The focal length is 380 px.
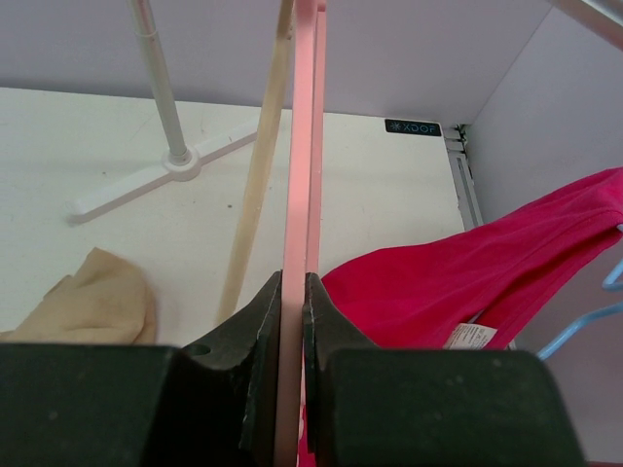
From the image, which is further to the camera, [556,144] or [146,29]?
[556,144]

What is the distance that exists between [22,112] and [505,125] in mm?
828

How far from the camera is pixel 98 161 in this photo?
2.010 ft

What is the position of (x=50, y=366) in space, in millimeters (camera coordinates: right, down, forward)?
(-23, 11, 33)

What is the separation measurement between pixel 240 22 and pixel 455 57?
1.159 ft

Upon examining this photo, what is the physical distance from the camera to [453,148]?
0.748m

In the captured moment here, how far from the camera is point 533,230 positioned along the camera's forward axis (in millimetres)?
252

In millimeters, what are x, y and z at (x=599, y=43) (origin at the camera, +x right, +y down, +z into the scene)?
(367, -250, 482)

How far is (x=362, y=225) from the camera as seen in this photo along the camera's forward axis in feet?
2.034

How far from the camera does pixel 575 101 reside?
1.685 feet

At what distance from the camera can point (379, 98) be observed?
0.704 meters

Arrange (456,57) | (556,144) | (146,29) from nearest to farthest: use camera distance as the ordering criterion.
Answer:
(146,29), (556,144), (456,57)

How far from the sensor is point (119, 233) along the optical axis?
0.561 metres

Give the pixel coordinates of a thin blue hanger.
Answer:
(571,331)

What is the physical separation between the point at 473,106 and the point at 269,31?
1.332ft

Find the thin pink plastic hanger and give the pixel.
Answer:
(302, 147)

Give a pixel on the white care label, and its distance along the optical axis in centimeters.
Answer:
[472,338], 25.5 centimeters

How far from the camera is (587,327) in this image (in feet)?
1.570

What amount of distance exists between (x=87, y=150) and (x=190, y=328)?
0.352 m

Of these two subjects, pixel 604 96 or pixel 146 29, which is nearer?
pixel 146 29

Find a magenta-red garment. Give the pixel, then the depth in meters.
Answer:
(438,282), 0.370 meters

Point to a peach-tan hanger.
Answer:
(257, 166)
